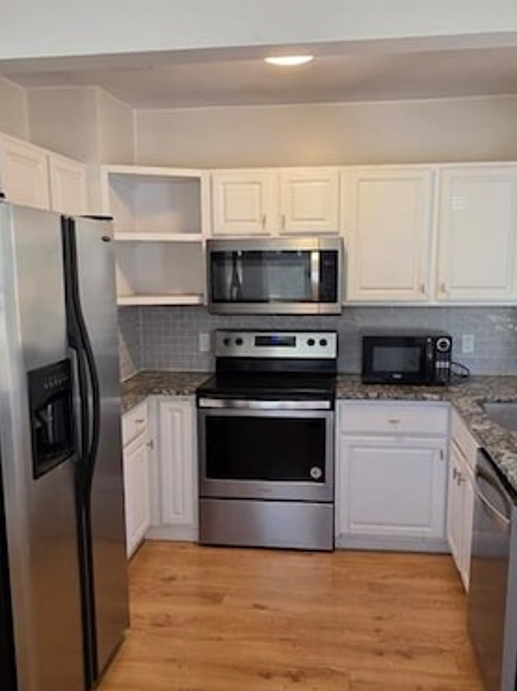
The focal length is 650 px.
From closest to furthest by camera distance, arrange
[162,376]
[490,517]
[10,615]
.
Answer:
[10,615] < [490,517] < [162,376]

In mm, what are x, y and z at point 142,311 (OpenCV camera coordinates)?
(-748, -212, 4194)

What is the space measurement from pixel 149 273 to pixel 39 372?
7.12 feet

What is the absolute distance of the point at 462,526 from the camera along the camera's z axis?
3158 millimetres

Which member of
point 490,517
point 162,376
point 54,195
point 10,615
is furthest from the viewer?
point 162,376

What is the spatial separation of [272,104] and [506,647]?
3.17 meters

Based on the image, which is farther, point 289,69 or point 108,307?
point 289,69

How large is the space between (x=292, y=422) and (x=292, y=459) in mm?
214

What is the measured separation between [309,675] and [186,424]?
4.92 ft

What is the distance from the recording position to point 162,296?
409 cm

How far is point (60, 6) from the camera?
197 centimetres

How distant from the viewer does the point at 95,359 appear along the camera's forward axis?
2.41 metres

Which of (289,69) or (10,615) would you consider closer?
(10,615)

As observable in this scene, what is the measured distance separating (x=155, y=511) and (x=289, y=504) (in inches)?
30.6

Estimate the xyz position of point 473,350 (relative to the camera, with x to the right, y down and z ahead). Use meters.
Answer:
(1.31, 0.04, 4.01)

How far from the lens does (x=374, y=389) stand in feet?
11.9

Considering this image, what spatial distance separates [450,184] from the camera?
365 centimetres

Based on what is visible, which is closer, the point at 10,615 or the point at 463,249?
the point at 10,615

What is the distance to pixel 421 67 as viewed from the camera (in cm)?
326

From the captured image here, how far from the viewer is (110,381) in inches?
102

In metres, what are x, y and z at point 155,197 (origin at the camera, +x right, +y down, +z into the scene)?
(-0.63, -0.90, 4.02)

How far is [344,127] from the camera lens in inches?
158

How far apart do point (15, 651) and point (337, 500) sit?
2006 mm
